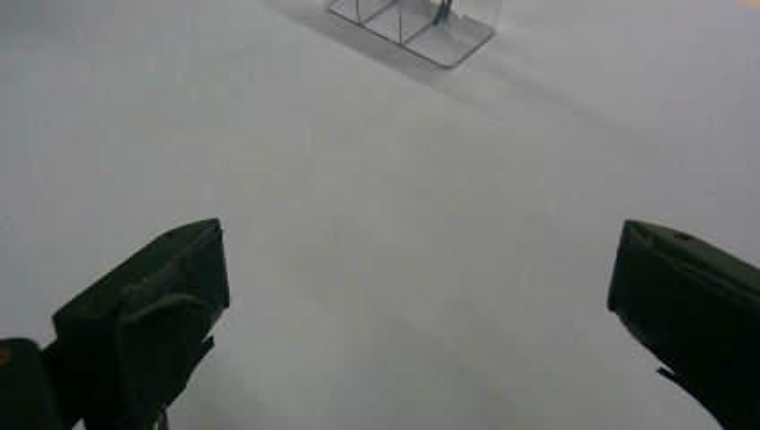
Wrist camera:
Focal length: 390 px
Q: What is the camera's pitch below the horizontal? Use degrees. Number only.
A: 58
